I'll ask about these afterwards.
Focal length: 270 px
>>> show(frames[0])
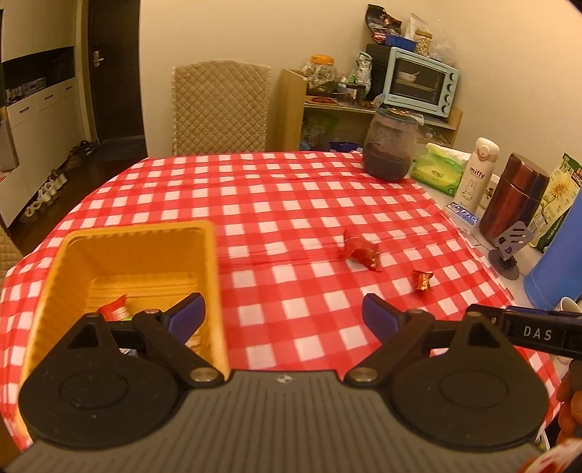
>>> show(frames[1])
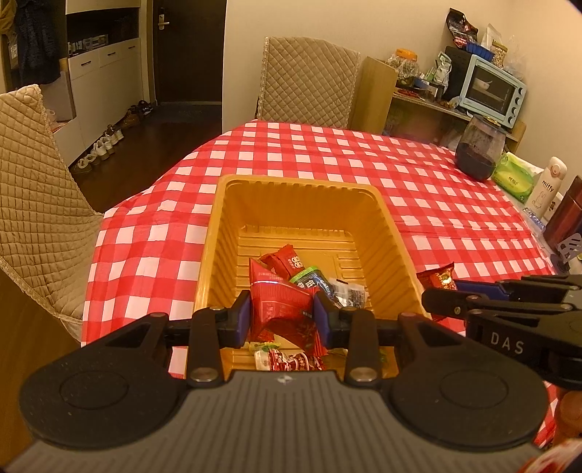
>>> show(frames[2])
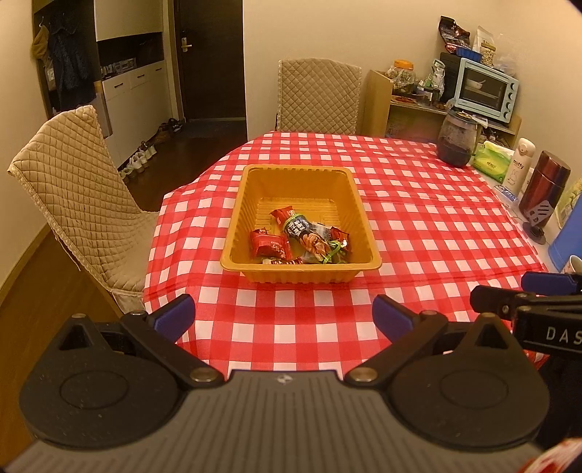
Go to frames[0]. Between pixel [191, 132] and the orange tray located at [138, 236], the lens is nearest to the orange tray located at [138, 236].
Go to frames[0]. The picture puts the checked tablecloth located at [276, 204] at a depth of 0.491 meters.
